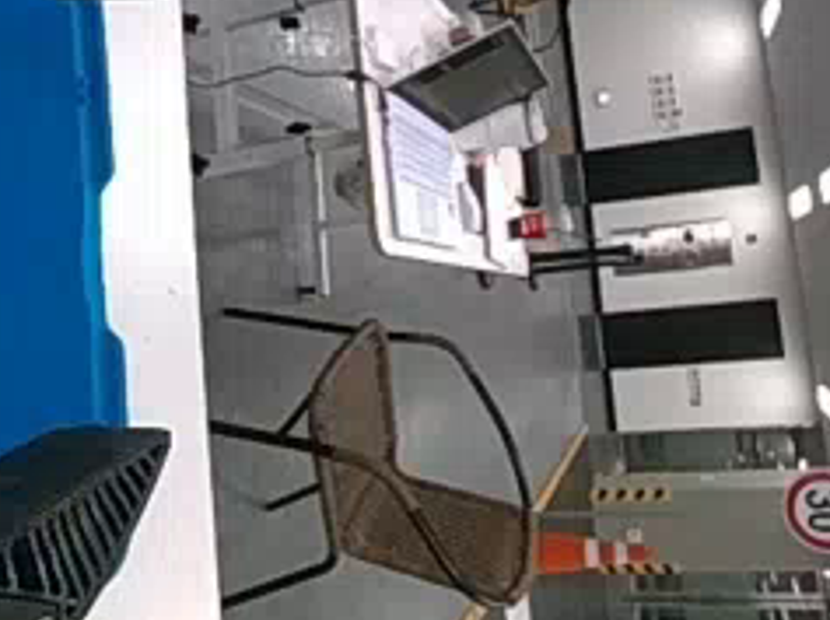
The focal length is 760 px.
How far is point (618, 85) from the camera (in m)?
8.204
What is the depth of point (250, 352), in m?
2.082
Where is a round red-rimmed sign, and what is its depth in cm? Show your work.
Position in the image: (828, 509)
Endpoints: (828, 471), (828, 551)
Size in the image = 551 - 471 = 80 px
Actual size ~ 46.8 cm
Depth = focal length * actual size / size in the image = 760 * 46.8 / 80 = 444.6 cm
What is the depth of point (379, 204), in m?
1.163
